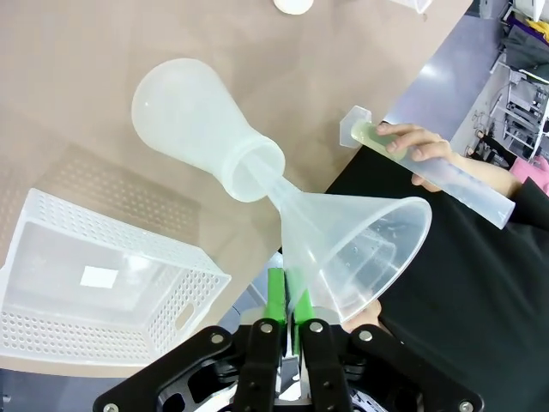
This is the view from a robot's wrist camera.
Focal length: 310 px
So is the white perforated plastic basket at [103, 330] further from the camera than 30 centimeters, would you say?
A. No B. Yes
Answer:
B
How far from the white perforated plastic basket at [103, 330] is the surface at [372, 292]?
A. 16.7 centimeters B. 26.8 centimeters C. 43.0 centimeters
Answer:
C
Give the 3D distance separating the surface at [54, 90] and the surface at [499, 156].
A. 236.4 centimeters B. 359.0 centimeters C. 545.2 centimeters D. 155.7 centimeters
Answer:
C
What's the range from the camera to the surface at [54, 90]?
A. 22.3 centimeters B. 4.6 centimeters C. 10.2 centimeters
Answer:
A
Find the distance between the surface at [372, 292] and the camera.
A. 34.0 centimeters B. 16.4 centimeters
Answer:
B
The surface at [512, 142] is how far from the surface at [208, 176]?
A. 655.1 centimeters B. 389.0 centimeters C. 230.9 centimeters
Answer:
A
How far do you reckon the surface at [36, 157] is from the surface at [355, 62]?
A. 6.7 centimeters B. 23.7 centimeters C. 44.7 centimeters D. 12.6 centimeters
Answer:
C
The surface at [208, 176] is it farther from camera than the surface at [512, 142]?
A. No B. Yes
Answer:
A
